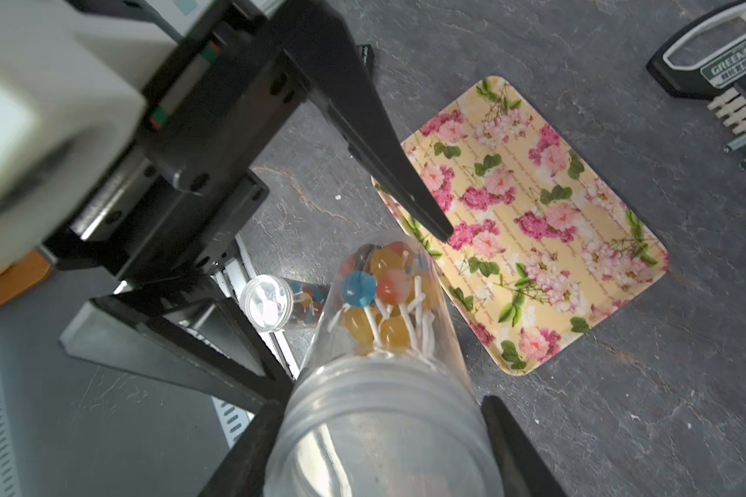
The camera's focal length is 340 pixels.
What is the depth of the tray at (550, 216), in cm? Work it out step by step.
Real size ≈ 30.1 cm
Opposite edges: (440, 112), (595, 326)
Size in pixels = sqrt((595 - 440)^2 + (326 - 112)^2) = 264 px
Depth = focal length * real size / size in pixels = 340 * 30.1 / 264 = 38.8 cm
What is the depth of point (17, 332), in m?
0.556
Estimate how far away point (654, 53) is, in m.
0.408
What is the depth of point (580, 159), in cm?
39.8
